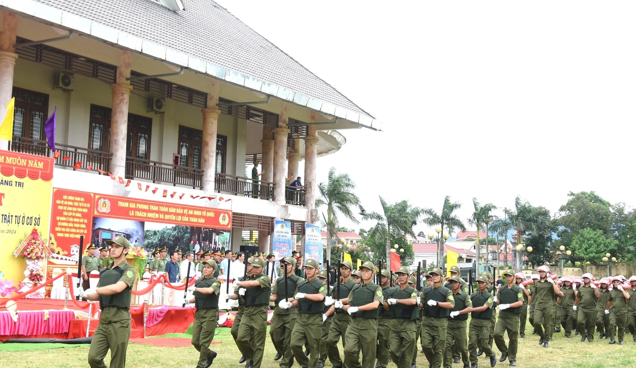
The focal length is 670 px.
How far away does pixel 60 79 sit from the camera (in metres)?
22.9

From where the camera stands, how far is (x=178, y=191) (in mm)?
24433

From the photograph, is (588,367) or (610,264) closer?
(588,367)

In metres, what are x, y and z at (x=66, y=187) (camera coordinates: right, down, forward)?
(-7.47, 0.10, 20.01)

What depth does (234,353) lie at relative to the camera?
44.5ft

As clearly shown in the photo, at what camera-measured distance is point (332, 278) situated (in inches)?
700

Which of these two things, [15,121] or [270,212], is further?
[270,212]

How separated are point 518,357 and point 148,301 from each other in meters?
9.29

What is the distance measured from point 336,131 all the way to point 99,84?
12954 mm

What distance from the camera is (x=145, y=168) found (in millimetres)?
25742

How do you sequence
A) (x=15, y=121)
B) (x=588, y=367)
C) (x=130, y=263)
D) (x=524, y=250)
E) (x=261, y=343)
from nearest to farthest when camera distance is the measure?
1. (x=261, y=343)
2. (x=588, y=367)
3. (x=130, y=263)
4. (x=15, y=121)
5. (x=524, y=250)

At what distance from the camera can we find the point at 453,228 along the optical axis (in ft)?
178

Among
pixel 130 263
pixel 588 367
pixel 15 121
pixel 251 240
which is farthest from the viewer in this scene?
pixel 251 240

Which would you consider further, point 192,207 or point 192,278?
point 192,207

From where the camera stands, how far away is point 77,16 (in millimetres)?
18396

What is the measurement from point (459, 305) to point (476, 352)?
1.19 metres

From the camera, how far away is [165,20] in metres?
24.7

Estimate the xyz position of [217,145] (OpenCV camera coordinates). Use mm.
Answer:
(-4474, -1727, 30010)

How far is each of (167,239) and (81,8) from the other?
7.45 metres

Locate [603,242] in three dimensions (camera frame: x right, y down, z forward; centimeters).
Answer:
(2560, 523, 6011)

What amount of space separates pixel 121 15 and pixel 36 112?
4.39 meters

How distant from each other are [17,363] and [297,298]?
4.67 metres

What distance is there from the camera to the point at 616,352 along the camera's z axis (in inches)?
631
